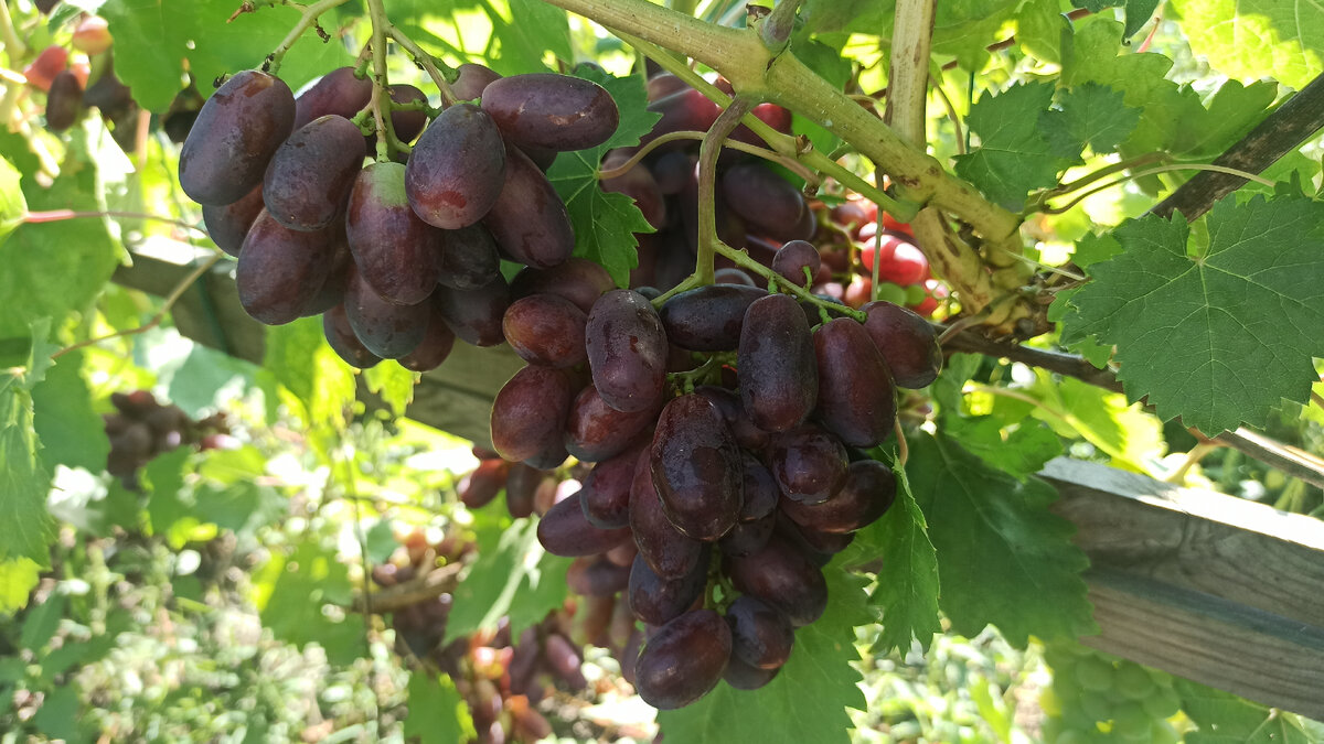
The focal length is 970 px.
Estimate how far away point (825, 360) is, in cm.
21.8
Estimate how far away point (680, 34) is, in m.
0.204
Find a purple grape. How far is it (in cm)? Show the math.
Position in the image: (696, 467)
Opposite edges: (683, 396), (709, 539)
Size in pixels = sqrt((709 - 683)^2 + (539 - 396)^2) = 145 px
Real size: about 3.1 cm
Distance = focal length * real size / size in pixels = 970 * 3.1 / 145 = 20.7 cm
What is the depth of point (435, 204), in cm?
19.4
